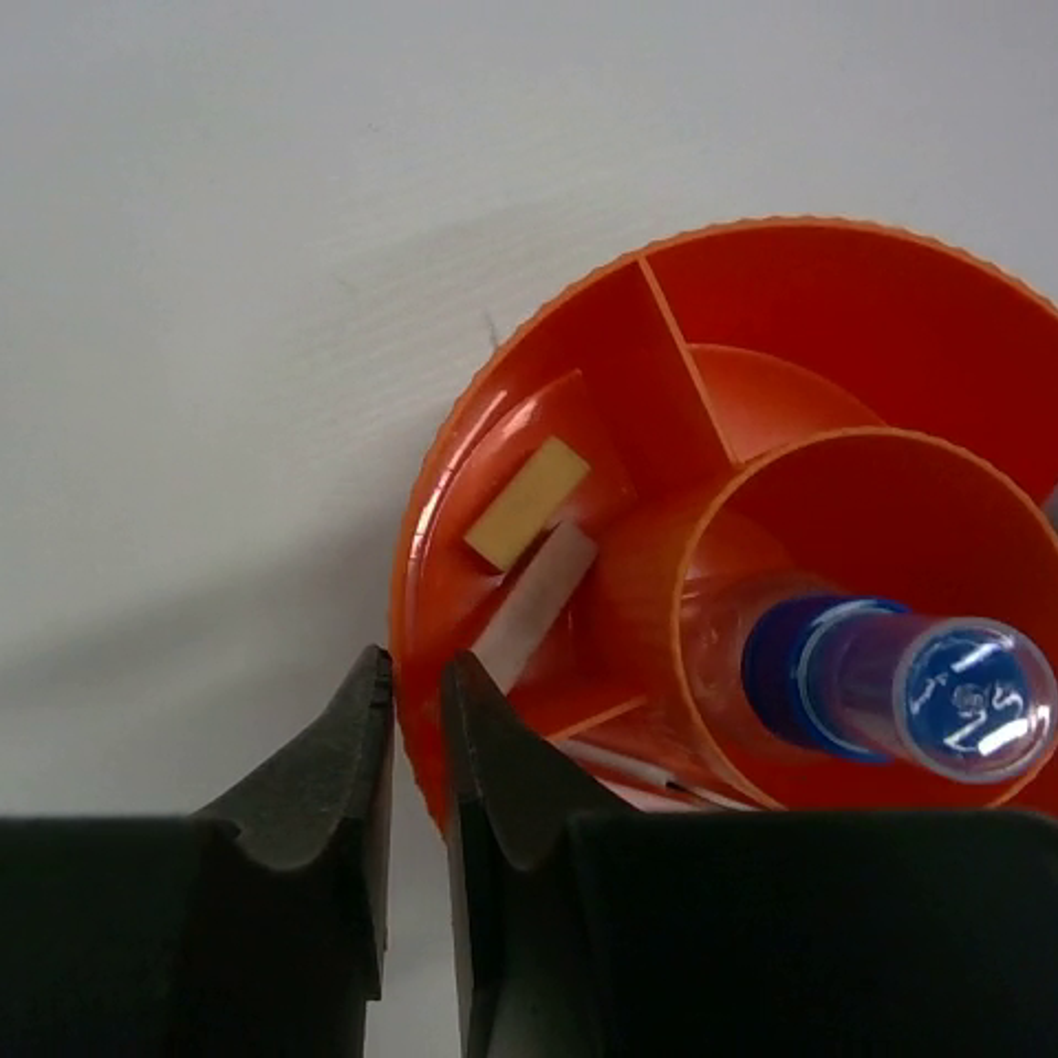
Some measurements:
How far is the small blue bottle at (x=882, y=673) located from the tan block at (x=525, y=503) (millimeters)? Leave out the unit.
101
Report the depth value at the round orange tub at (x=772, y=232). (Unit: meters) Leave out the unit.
0.160
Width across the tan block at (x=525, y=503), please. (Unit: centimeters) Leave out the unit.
1.4
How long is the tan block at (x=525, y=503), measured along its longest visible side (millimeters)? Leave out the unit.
31
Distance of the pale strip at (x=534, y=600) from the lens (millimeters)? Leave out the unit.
194
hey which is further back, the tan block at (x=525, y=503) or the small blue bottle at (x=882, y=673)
tan block
